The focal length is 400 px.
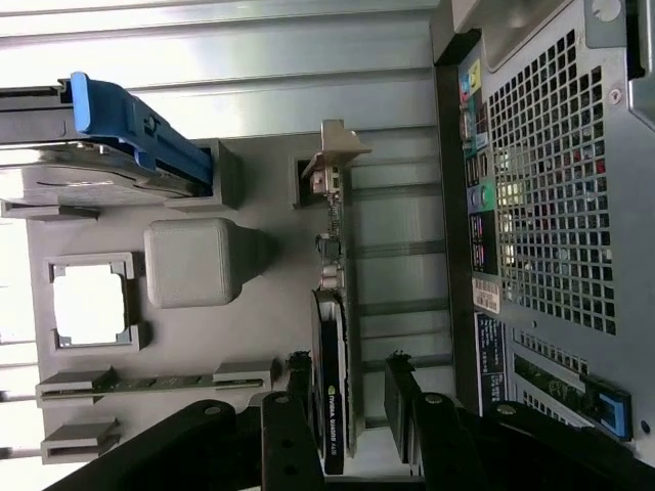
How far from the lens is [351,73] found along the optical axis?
272 millimetres

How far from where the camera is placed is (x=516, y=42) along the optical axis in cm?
19.1

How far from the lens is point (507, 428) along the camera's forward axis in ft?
0.305

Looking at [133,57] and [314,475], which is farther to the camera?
[133,57]

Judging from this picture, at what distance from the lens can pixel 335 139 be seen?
0.151m

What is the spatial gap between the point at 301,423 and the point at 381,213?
0.659 feet

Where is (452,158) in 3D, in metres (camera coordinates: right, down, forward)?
(0.081, -0.060, 0.259)

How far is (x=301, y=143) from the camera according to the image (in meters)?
0.270

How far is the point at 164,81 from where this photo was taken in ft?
0.894

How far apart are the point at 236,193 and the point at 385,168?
101mm

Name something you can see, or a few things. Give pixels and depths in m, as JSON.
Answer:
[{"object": "grey block", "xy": [189, 262], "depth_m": 0.131}, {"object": "gpu", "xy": [330, 409], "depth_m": 0.199}]

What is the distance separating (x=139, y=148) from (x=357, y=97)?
0.173 m

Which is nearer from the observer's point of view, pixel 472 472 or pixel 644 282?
pixel 472 472

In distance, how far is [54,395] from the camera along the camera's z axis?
0.258m

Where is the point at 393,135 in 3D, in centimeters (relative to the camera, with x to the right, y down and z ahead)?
(4.6, -7.8, 27.4)

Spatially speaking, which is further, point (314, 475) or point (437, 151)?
point (437, 151)

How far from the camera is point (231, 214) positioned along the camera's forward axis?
0.270 m

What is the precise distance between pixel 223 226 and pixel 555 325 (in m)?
0.144
